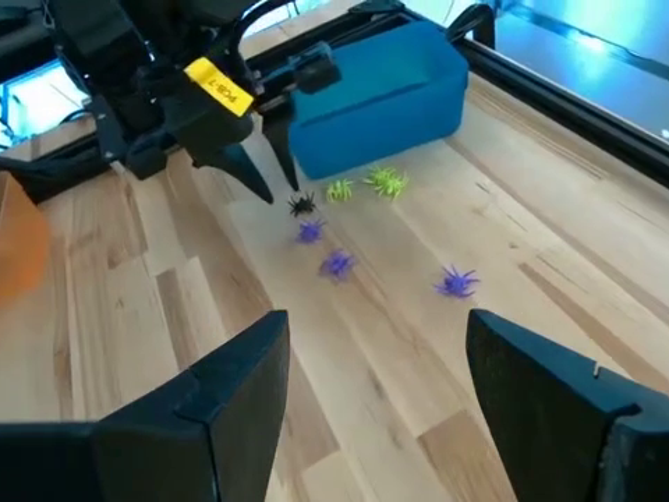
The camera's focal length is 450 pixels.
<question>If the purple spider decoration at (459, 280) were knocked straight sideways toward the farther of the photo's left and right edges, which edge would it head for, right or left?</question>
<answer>left</answer>
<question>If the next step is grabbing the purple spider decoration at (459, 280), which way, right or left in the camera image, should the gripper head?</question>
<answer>right</answer>
